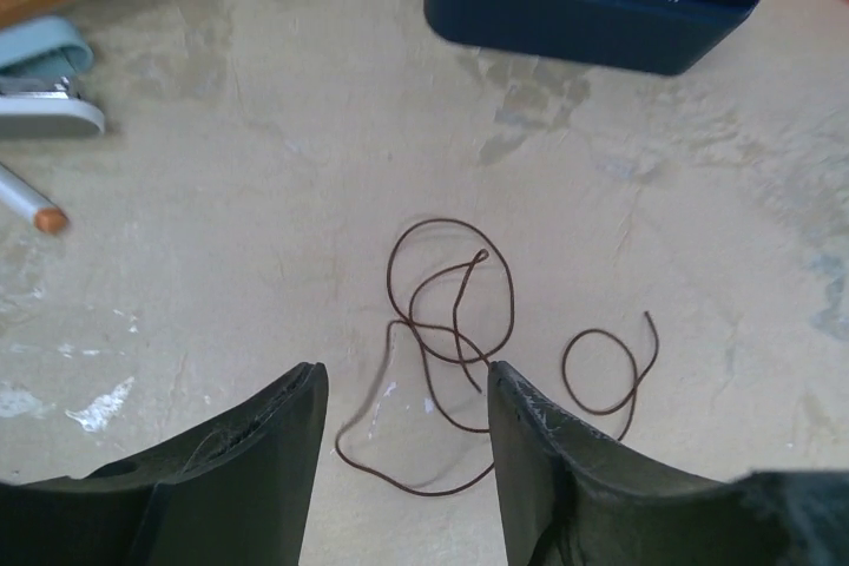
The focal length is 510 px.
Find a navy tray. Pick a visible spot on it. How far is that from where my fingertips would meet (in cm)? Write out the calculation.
Where the fingertips would meet: pixel (405, 373), depth: about 14.8 cm
Navy tray: pixel (651, 35), depth: about 29.1 cm
Forward = object depth - fingertip depth = 29.1 - 14.8 = 14.3 cm
Right of the fingertips: about 13.5 cm
Down from the fingertips: about -17.1 cm
Straight-line distance = sqrt(forward^2 + right^2 + down^2) = sqrt(14.3^2 + 13.5^2 + (-17.1)^2) = 26.1 cm
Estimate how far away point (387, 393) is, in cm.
26.2
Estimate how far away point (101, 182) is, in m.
0.252
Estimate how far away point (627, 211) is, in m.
0.308
